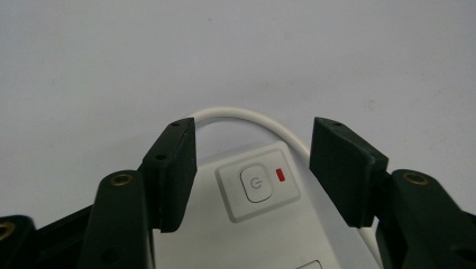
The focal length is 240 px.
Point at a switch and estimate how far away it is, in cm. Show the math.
Position in the image: (255, 181)
Opposite edges: (250, 167), (262, 200)
Size in pixels = √((262 − 250)² + (200 − 167)²) = 35 px
True size ≈ 1.8 cm
Depth = focal length × true size / size in pixels = 240 × 1.8 / 35 = 12.3 cm
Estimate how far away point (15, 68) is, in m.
0.170
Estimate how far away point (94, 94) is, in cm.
16.7
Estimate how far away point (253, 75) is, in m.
0.182
